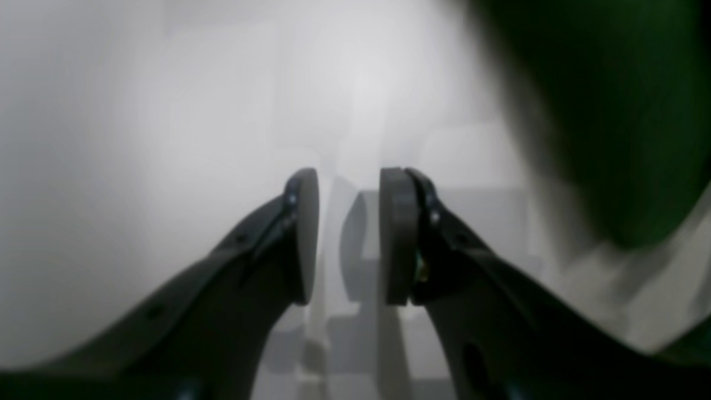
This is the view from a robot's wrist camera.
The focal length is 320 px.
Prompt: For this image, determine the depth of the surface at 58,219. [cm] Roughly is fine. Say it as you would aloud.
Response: thirteen centimetres

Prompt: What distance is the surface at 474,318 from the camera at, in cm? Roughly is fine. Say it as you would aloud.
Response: seven centimetres

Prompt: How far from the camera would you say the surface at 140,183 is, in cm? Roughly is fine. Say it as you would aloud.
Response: thirteen centimetres

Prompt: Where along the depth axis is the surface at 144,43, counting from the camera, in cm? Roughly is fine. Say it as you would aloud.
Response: thirteen centimetres

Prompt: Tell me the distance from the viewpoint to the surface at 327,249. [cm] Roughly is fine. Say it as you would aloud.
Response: fourteen centimetres

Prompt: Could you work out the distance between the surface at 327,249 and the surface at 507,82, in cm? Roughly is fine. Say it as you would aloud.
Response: eleven centimetres

